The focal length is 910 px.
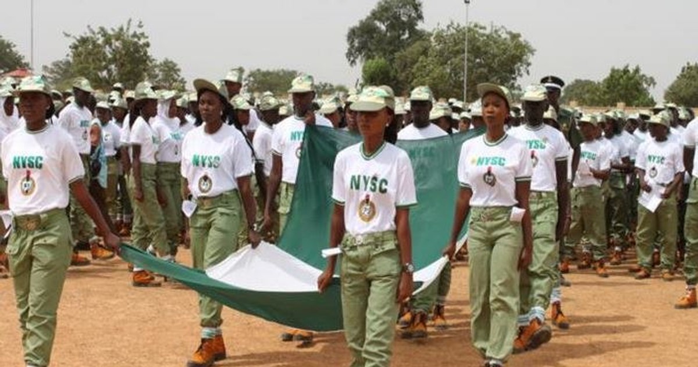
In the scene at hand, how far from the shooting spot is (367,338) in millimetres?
6074

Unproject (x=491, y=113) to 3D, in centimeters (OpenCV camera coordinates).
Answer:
(115, -56, 730)

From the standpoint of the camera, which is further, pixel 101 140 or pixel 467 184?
pixel 101 140

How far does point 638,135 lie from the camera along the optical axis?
17.0 meters

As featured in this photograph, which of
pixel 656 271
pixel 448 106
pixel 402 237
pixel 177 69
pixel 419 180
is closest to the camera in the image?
pixel 402 237

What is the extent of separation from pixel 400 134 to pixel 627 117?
34.1 ft

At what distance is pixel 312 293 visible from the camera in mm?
7152

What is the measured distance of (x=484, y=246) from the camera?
729 centimetres

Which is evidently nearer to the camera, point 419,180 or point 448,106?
point 419,180

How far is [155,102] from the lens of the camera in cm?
1250

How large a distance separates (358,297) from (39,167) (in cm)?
245

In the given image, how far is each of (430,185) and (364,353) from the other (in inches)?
139

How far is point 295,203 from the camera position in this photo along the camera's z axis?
29.6ft

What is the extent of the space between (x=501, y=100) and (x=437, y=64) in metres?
62.6

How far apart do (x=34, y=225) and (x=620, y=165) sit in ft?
35.9

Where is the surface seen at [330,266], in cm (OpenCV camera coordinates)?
(-14, 60, 655)

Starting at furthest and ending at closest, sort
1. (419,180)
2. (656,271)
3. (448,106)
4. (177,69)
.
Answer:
(177,69)
(656,271)
(448,106)
(419,180)

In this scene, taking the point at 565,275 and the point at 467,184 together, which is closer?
the point at 467,184

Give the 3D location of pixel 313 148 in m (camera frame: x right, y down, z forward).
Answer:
(-0.36, -0.35, 9.16)

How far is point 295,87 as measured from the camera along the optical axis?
9.28 metres

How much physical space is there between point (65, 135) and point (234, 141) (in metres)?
1.71

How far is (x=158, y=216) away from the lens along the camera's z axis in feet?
39.5

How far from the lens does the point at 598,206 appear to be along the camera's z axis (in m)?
13.8
